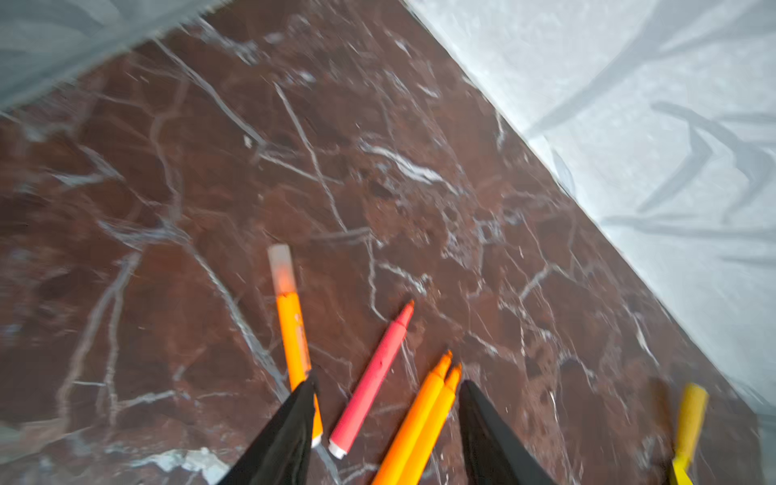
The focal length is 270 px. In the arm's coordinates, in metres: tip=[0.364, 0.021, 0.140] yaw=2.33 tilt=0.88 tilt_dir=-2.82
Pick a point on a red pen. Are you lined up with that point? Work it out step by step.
Red pen: pixel (374, 378)
Where the gripper would land if it went straight down: (307, 364)
Error right in the picture ~ 0.051 m
Error up in the picture ~ -0.011 m
Picture right, in the arm's axes = (cos(yaw), sin(yaw)) = (cos(2.33), sin(2.33)) = (-0.688, 0.725)
Picture up, in the arm's axes = (-sin(yaw), cos(yaw)) = (-0.725, -0.688)
Move = error right * picture right + error up * picture up = 0.051 * (-0.688, 0.725) + (-0.011) * (-0.725, -0.688) = (-0.027, 0.045) m
Goal = tip + move = (0.364, 0.021) + (-0.027, 0.045) = (0.337, 0.066) m
Length of the move = sqrt((-0.027)**2 + 0.045**2) = 0.052 m
Lined up (within 0.02 m)? 0.052 >= 0.02, so no
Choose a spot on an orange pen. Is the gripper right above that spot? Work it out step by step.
Orange pen: pixel (294, 336)
Where the gripper would land if it went straight down: (307, 364)
Error right in the picture ~ -0.012 m
Error up in the picture ~ 0.018 m
Picture right, in the arm's axes = (cos(yaw), sin(yaw)) = (cos(2.33), sin(2.33)) = (-0.688, 0.725)
Picture up, in the arm's axes = (-sin(yaw), cos(yaw)) = (-0.725, -0.688)
Move = error right * picture right + error up * picture up = -0.012 * (-0.688, 0.725) + 0.018 * (-0.725, -0.688) = (-0.005, -0.021) m
Goal = tip + move = (0.364, 0.021) + (-0.005, -0.021) = (0.359, 0.000) m
Length of the move = sqrt((-0.005)**2 + (-0.021)**2) = 0.022 m
Lined up (within 0.02 m)? 0.022 >= 0.02, so no
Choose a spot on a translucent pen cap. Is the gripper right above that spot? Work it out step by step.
Translucent pen cap: pixel (280, 265)
Where the gripper would land if it went straight down: (307, 364)
Error right in the picture ~ -0.026 m
Error up in the picture ~ 0.066 m
Picture right, in the arm's axes = (cos(yaw), sin(yaw)) = (cos(2.33), sin(2.33)) = (-0.688, 0.725)
Picture up, in the arm's axes = (-sin(yaw), cos(yaw)) = (-0.725, -0.688)
Move = error right * picture right + error up * picture up = -0.026 * (-0.688, 0.725) + 0.066 * (-0.725, -0.688) = (-0.030, -0.064) m
Goal = tip + move = (0.364, 0.021) + (-0.030, -0.064) = (0.334, -0.043) m
Length of the move = sqrt((-0.030)**2 + (-0.064)**2) = 0.071 m
Lined up (within 0.02 m)? 0.071 >= 0.02, so no
